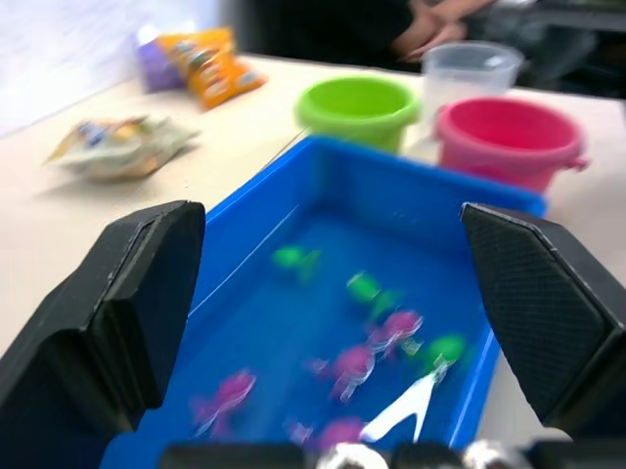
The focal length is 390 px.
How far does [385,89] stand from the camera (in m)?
0.41

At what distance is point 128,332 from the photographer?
2.39 inches

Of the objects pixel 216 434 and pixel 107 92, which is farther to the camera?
pixel 107 92

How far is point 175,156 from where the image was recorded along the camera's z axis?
477mm

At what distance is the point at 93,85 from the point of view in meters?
0.67

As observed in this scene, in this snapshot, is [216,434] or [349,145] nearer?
[216,434]

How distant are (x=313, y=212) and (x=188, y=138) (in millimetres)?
244

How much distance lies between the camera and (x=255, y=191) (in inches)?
10.95

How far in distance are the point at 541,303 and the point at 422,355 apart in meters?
0.18

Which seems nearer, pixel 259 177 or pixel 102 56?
pixel 259 177

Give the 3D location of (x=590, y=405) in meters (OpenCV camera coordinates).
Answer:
(0.045, 0.028, 0.060)

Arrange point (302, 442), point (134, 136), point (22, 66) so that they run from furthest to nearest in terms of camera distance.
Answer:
point (22, 66), point (134, 136), point (302, 442)

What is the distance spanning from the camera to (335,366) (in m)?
0.24

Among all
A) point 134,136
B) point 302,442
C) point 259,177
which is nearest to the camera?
point 302,442

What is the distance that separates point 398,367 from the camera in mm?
234

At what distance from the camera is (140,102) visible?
2.115 feet

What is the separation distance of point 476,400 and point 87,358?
163 mm

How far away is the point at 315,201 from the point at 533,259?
0.28 m

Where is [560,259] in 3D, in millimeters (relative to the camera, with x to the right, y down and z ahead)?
(43, 5, 65)

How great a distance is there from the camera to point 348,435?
205 mm

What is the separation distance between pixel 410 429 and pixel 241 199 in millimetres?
176

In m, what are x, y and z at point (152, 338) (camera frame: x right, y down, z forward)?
(-0.027, 0.018, 0.065)

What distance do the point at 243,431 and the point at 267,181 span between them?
168mm
